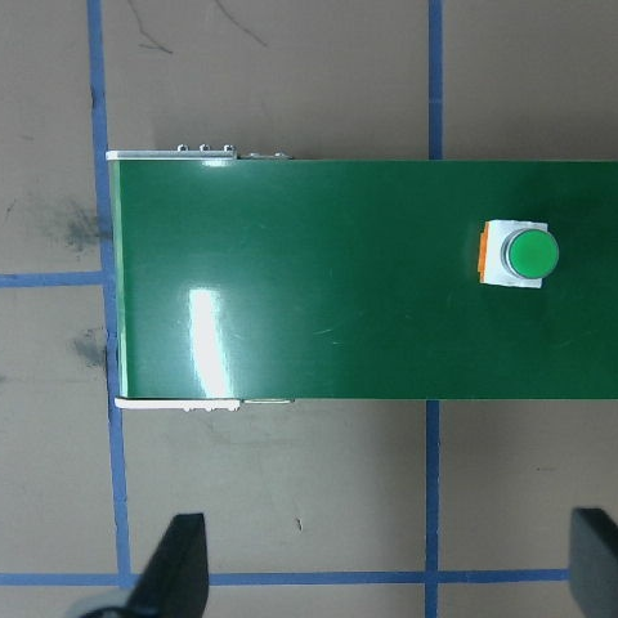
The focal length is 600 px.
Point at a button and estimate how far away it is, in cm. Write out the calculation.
Position in the image: (527, 251)
Endpoints: (505, 253), (558, 253)
Apparent size = 558 - 505 = 53 px
Physical size ≈ 2.9 cm
Depth = focal length * physical size / apparent size = 600 * 2.9 / 53 = 32.8 cm
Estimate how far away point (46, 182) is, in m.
0.436
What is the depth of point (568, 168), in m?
0.363
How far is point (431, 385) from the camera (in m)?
0.377
